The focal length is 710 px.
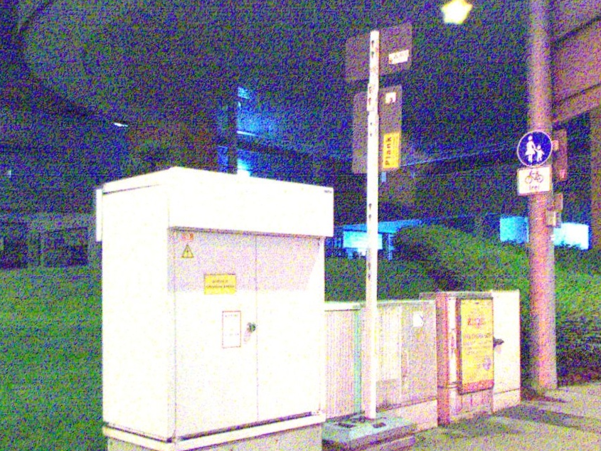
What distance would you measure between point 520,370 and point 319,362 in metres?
4.53

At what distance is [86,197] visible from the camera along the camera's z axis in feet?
172

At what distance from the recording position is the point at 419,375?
20.3 feet

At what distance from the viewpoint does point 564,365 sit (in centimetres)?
924

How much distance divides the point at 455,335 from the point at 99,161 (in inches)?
1979

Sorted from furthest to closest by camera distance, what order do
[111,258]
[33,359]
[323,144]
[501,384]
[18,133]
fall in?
1. [323,144]
2. [18,133]
3. [501,384]
4. [33,359]
5. [111,258]

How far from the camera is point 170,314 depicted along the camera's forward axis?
3831 mm

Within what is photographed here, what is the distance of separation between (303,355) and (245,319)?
57cm

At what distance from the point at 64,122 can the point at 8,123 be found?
4.11m

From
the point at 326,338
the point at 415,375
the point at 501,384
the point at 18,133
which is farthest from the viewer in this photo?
the point at 18,133

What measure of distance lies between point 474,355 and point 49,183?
4824cm

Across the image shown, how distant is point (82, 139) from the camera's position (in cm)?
5263

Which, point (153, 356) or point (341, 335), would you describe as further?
point (341, 335)

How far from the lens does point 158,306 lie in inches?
153

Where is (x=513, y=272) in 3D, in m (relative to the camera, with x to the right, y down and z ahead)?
(3.44, 0.74, 11.70)

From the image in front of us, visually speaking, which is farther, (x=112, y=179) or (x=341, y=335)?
(x=341, y=335)

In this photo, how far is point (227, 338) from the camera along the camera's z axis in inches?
162

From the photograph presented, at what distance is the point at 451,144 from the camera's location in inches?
2189

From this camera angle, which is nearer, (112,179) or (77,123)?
(112,179)

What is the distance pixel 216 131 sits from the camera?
4719cm

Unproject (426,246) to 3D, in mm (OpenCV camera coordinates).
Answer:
(2810, 465, 16191)

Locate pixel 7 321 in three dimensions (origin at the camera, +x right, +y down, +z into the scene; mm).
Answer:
(-3460, 1091, 8048)

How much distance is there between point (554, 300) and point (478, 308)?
3.22m
